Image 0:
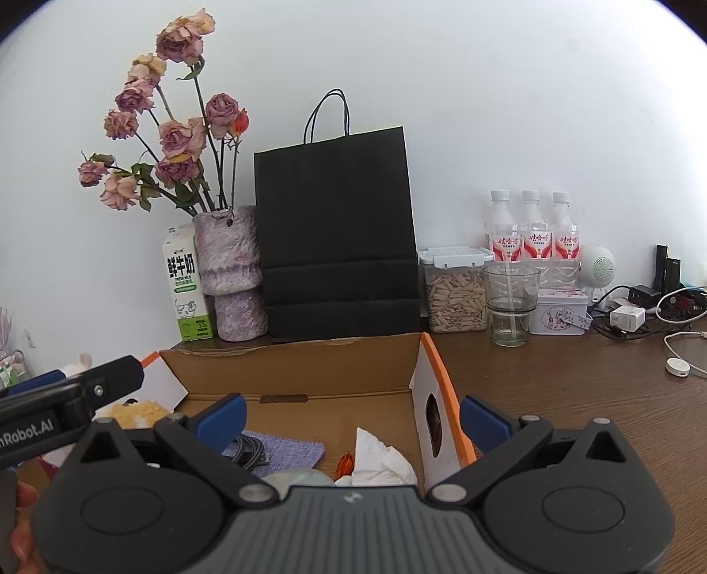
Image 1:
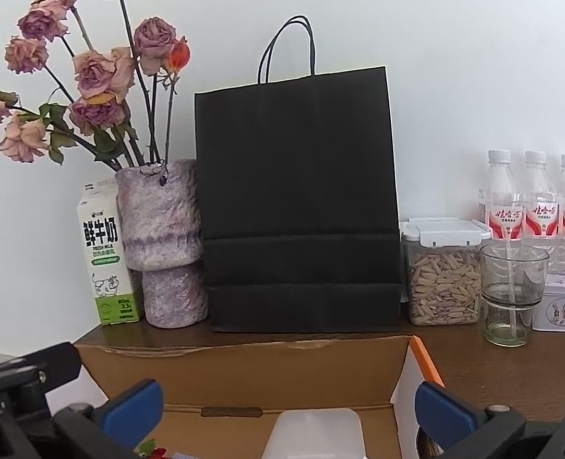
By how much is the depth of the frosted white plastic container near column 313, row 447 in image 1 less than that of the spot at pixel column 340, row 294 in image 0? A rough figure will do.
32 cm
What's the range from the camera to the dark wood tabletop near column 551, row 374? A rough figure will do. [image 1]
approx. 31 cm
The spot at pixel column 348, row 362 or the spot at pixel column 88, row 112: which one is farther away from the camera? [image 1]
the spot at pixel column 88, row 112
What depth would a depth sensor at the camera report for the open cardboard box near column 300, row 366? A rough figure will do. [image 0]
approx. 36 cm
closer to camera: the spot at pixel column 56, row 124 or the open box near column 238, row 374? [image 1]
the open box near column 238, row 374
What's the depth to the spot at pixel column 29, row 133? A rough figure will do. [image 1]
approx. 44 cm
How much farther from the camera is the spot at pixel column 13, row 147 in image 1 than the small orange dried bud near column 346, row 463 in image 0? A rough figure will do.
18 cm
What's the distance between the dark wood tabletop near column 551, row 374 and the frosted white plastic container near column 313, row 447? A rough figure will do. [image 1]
approx. 28 cm
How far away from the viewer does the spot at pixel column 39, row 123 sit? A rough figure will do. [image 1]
approx. 45 cm
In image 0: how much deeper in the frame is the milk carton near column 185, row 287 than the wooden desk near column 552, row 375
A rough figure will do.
approx. 24 cm
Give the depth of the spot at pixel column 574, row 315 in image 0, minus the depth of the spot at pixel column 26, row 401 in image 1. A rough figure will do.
32 cm
